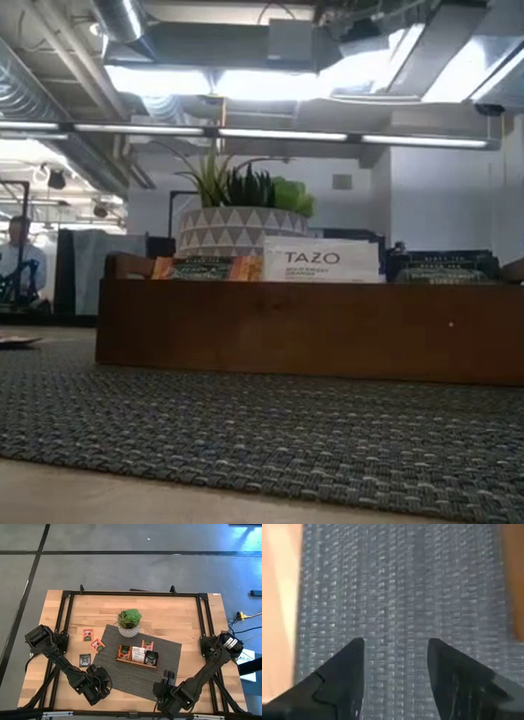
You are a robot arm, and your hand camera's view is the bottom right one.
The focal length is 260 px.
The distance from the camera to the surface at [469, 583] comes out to 7.9 in.
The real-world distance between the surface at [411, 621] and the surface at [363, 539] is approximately 2.8 in.
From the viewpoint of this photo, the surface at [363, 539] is 7.6 in away.
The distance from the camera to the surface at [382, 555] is 7.6 in.
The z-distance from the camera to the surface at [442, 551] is 7.9 in.
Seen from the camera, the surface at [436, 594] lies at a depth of 7.7 in.
